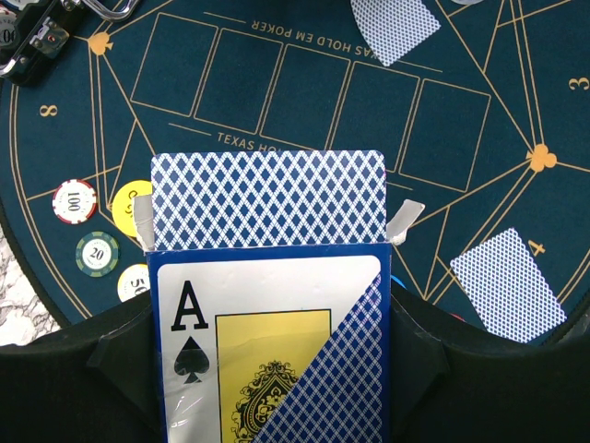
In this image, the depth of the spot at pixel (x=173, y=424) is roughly 95 mm.
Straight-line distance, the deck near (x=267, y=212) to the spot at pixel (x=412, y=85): 274 mm.
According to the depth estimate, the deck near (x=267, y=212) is 96 mm from the camera.
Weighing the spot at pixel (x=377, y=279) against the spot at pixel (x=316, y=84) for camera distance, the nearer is the spot at pixel (x=377, y=279).
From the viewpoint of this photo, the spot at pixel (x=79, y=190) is 325 mm away.
